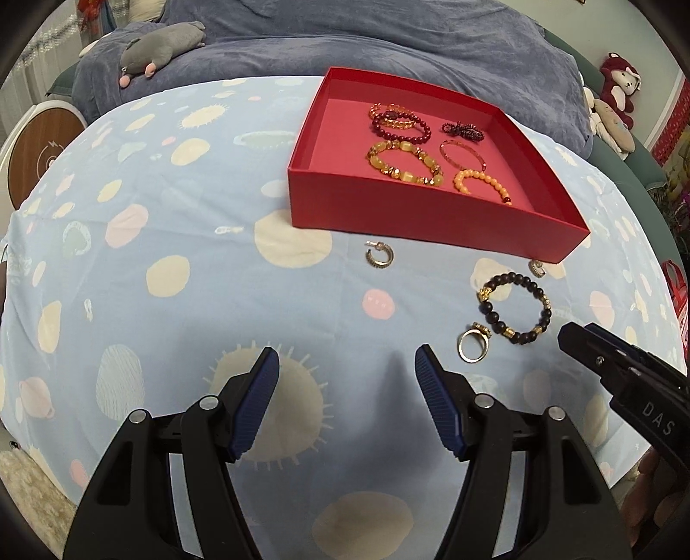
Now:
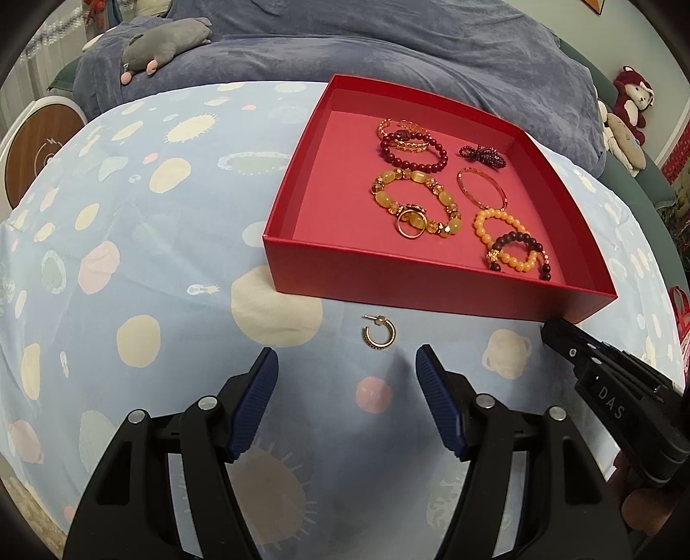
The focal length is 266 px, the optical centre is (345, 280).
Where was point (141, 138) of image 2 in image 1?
[156, 126]
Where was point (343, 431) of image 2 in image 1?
[355, 334]
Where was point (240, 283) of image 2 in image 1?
[262, 222]
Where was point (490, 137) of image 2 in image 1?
[470, 116]
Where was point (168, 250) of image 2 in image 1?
[195, 205]
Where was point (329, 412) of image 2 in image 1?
[342, 317]
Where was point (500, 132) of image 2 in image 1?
[478, 111]
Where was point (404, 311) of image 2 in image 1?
[400, 240]
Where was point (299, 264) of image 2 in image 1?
[314, 193]
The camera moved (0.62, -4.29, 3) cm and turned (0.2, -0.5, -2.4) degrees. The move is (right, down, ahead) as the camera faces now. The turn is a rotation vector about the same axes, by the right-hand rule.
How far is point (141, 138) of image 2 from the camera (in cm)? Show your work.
Same point in image 1: (156, 126)
Lens distortion: too large to triangulate
Depth ≈ 22.2 cm
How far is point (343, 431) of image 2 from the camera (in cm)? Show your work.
Same point in image 1: (355, 334)
Lens distortion: too large to triangulate
Depth ≈ 11.4 cm
